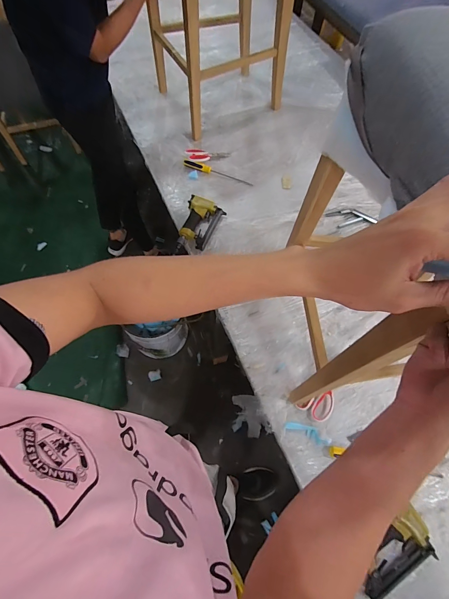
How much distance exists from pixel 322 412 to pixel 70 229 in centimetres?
178.8

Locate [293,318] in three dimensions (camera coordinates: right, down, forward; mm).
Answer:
(212, 60, 930)

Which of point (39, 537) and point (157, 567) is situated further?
point (157, 567)

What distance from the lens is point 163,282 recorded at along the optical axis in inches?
11.55

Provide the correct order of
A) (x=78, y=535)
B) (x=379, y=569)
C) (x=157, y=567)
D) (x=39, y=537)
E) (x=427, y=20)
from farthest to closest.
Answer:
(x=379, y=569), (x=427, y=20), (x=157, y=567), (x=78, y=535), (x=39, y=537)

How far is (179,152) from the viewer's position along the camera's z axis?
1.203 meters

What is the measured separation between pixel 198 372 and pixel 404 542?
3.083 ft

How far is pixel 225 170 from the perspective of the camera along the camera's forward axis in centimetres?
120.4

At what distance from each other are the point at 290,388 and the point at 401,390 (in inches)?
22.07

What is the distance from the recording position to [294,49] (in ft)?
5.370

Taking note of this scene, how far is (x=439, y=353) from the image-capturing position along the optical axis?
10.50 inches

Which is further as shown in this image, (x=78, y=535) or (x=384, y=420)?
(x=384, y=420)

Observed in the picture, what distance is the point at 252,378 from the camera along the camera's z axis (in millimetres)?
858

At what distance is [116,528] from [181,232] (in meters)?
0.929

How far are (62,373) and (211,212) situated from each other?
989mm

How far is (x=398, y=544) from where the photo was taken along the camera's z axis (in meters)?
0.691

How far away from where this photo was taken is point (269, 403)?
0.821 m

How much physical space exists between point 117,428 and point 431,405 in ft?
1.015

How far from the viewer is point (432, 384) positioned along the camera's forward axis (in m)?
0.280

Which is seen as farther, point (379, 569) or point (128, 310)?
point (379, 569)

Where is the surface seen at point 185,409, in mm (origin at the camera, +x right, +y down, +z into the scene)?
(-176, 496, 1363)

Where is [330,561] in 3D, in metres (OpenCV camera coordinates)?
(0.100, 0.247, 0.285)

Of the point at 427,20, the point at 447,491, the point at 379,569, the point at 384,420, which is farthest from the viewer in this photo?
the point at 447,491
